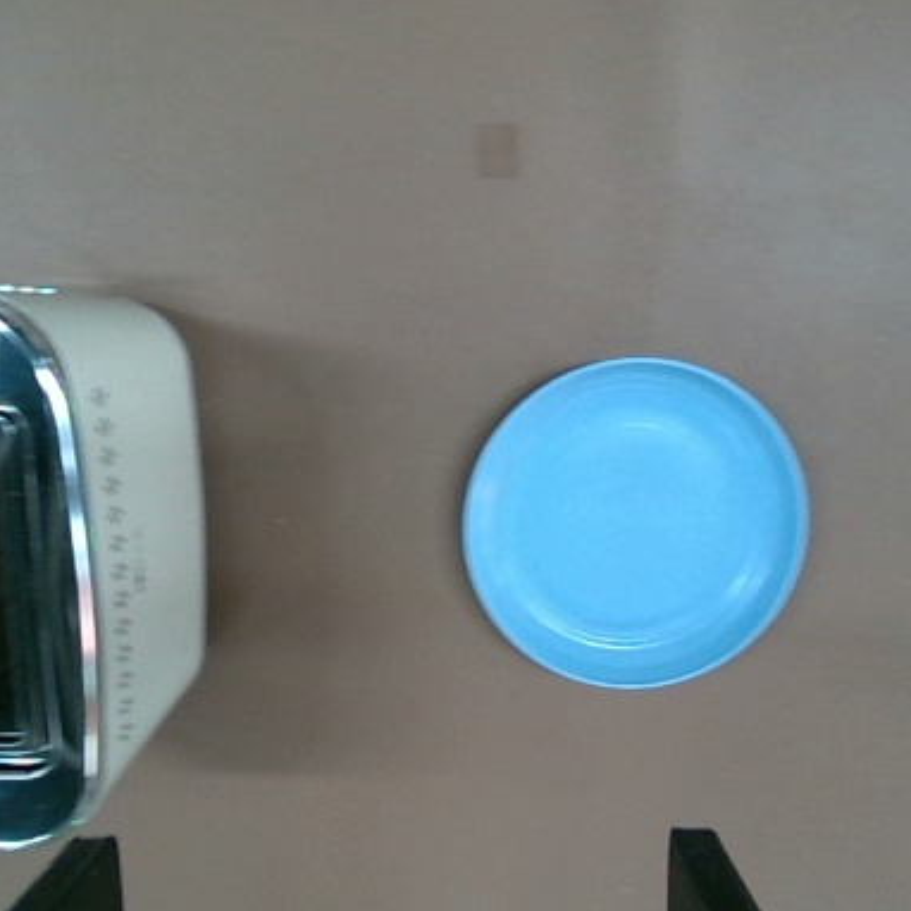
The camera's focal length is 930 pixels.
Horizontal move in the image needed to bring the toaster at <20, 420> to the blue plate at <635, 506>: right.
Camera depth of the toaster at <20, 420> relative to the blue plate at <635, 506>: closer.
